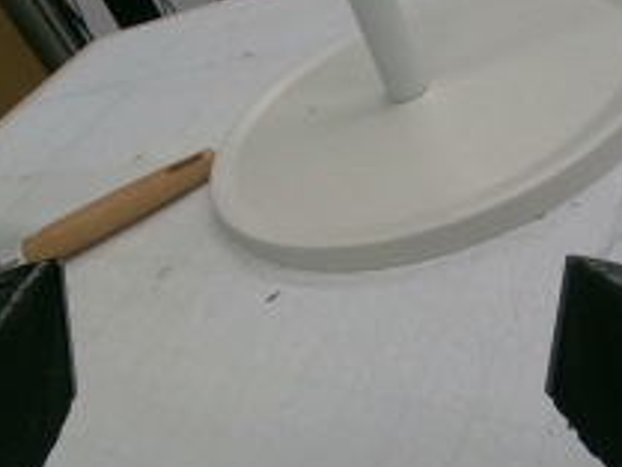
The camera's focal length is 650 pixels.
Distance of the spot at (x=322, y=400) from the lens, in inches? Roughly 8.0 inches.
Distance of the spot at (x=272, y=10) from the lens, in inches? Roughly 20.6 inches.
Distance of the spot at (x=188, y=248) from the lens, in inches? Roughly 12.0 inches.
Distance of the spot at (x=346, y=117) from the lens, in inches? Roughly 12.3 inches.
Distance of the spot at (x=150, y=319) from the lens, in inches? Roughly 10.8 inches.
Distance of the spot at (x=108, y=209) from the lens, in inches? Roughly 13.4 inches.
